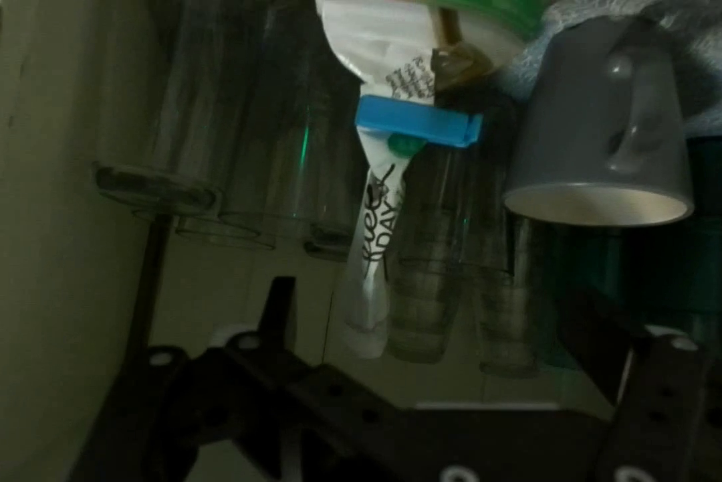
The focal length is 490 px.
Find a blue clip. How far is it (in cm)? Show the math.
Position in the image: (447, 128)
Endpoints: (358, 111), (479, 132)
Span in the image = √((479 - 358)² + (132 - 111)²) = 123 px
Physical span ≈ 5.5 cm
Distance from the camera = focal length · physical span / span in the image = 490 · 5.5 / 123 = 21.9 cm
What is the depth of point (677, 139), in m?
0.242
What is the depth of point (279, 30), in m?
0.288
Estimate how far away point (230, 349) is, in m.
0.112
